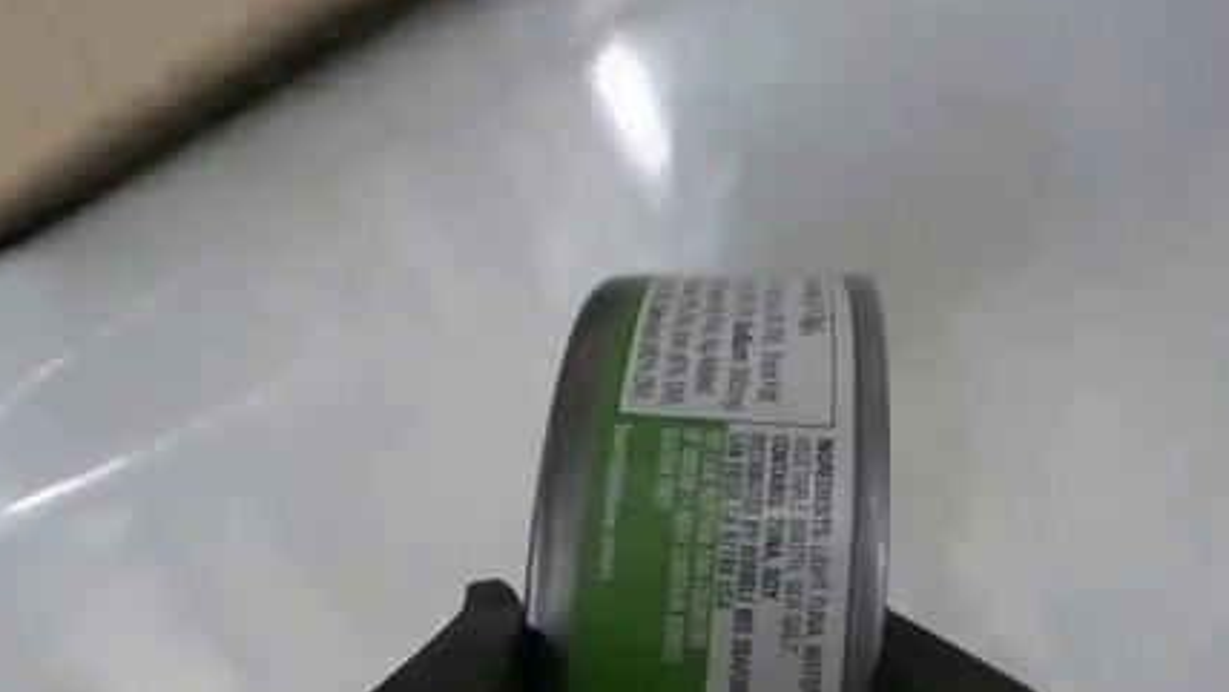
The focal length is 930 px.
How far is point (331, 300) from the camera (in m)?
0.235
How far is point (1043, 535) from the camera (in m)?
0.212
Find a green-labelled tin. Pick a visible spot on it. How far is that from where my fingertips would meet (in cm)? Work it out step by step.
Where the fingertips would meet: at (663, 635), depth ≈ 11.0 cm
Green-labelled tin: at (713, 592), depth ≈ 8.4 cm
Forward = object depth - fingertip depth = 8.4 - 11.0 = -2.6 cm
Right of the fingertips ≈ 0.2 cm
Down from the fingertips ≈ -0.8 cm
Distance = √(forward² + right² + down²) = √((-2.6)² + 0.2² + (-0.8)²) = 2.7 cm
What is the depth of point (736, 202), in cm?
19.7
